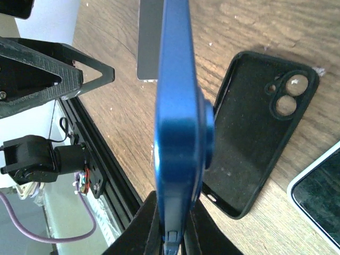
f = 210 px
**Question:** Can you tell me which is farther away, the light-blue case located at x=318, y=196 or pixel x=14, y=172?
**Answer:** pixel x=14, y=172

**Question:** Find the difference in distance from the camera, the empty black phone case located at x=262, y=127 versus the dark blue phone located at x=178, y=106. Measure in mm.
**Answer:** about 138 millimeters

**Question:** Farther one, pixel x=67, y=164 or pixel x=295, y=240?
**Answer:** pixel x=67, y=164

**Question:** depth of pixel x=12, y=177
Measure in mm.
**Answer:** about 362 millimeters

